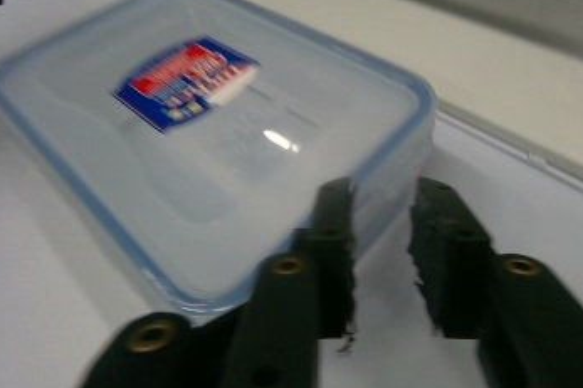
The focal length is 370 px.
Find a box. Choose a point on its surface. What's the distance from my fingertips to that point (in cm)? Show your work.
Where the fingertips would meet: pixel (376, 214), depth ≈ 11.2 cm
Box: pixel (195, 108), depth ≈ 14.4 cm
Forward = object depth - fingertip depth = 14.4 - 11.2 = 3.2 cm
Right of the fingertips ≈ -6.9 cm
Down from the fingertips ≈ -4.0 cm
Total distance = √(forward² + right² + down²) = √(3.2² + (-6.9)² + (-4.0)²) = 8.6 cm
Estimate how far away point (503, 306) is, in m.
0.064
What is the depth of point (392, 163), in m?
0.133
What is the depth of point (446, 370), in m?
0.144
